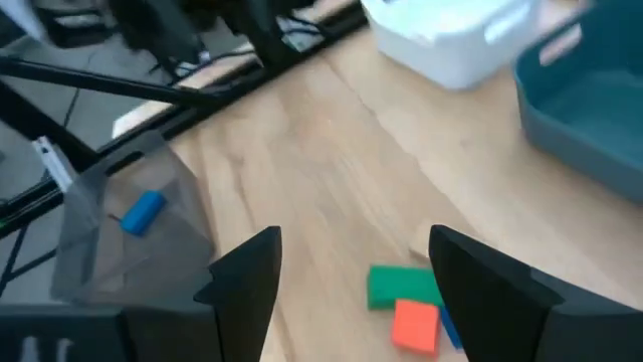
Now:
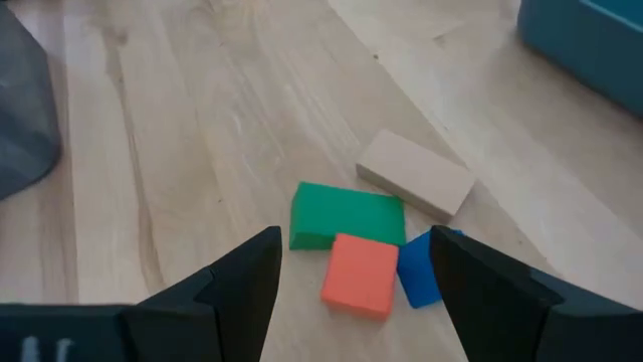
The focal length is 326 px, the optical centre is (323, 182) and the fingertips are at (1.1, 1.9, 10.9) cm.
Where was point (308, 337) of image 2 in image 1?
out of view
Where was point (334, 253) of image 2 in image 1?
[396, 312]
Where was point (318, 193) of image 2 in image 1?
[383, 271]
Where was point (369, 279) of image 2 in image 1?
[420, 329]
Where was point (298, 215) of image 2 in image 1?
[372, 287]
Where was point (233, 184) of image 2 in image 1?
[326, 265]
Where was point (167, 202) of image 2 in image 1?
[285, 280]
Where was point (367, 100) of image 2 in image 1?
[412, 195]
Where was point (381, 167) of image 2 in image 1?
[423, 247]
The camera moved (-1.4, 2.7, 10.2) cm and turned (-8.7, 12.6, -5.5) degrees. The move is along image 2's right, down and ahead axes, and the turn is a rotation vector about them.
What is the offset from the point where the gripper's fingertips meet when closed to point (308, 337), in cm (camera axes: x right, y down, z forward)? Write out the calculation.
Same point in image 1: out of view, so can't triangulate
Depth by eye ≈ 15.9 cm
Right of the camera = (x − centre x) × depth ÷ focal length = (308 − 323) × 15.9 ÷ 326 = -0.7 cm
Down from the camera = (y − centre y) × depth ÷ focal length = (337 − 182) × 15.9 ÷ 326 = 7.6 cm
Offset = (right, down, depth) − fingertips = (-0.7, 7.6, 15.9) − (1.1, 1.9, 10.9) = (-1.8, 5.7, 5.0) cm
Between the fingers? no
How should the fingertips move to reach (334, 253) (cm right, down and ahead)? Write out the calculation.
Same point in image 1: (396, 312)
Lens distortion: small
Corrected for the turn = (396, 312) rotated by (8.7, -12.6, 5.5) degrees = (312, 258)
Parallax in x = 312 − 334 = -22 px
Pixels from centre = 312 − 323 = -11 px
Depth = (focal length × move right − pixels from centre × move ahead) ÷ parallax = (326 × (-1.4) − (-11) × 10.2) ÷ (-22) = (-456.4 − (-112.2)) ÷ (-22) = -344.2 ÷ (-22) = 15.6 cm
Right of the camera = (x − centre x) × depth ÷ focal length = (334 − 323) × 15.6 ÷ 326 = 0.5 cm
Down from the camera = (y − centre y) × depth ÷ focal length = (253 − 182) × 15.6 ÷ 326 = 3.4 cm
Offset = (right, down, depth) − fingertips = (0.5, 3.4, 15.6) − (1.1, 1.9, 10.9) = (-0.6, 1.5, 4.7) cm
Between the fingers? no
